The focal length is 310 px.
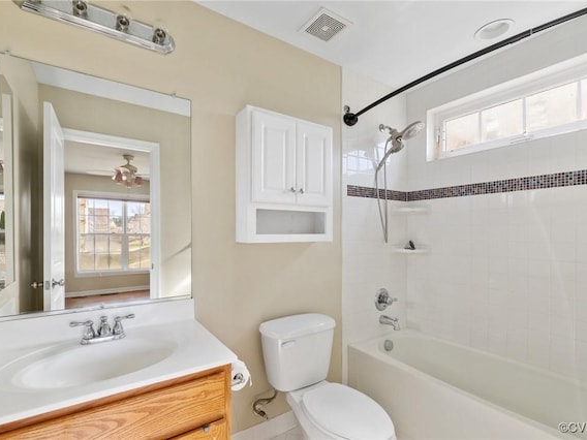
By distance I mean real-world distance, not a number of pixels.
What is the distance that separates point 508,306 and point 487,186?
804 millimetres

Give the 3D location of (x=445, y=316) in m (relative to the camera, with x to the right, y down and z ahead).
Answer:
(1.16, 0.73, 2.38)

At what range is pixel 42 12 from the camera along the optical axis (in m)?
1.25

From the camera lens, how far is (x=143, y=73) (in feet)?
4.93

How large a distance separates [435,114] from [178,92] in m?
2.03

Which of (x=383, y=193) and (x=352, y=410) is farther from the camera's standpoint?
(x=383, y=193)

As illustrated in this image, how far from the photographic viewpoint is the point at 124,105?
1.46m

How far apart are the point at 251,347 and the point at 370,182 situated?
145 cm

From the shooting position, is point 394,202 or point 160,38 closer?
point 160,38

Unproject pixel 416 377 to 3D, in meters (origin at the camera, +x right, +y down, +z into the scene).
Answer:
(0.70, 0.89, 1.76)

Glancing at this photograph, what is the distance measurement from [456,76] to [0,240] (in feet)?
9.36

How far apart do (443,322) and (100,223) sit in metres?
2.37

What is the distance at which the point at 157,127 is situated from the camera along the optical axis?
154 cm

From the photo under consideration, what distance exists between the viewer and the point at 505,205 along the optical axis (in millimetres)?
2056

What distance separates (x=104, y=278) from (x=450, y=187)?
7.58ft

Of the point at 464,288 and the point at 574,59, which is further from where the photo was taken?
the point at 464,288

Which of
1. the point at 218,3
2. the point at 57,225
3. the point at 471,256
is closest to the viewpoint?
the point at 57,225

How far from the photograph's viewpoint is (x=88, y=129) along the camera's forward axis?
1386 mm

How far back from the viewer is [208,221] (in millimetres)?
1665

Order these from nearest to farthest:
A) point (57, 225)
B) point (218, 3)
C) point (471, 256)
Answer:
point (57, 225) < point (218, 3) < point (471, 256)

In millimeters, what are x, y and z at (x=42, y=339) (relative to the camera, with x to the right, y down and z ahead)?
(-1005, 478, 1248)

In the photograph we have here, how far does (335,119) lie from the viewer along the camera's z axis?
2.21 m

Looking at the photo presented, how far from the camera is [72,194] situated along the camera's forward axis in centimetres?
135
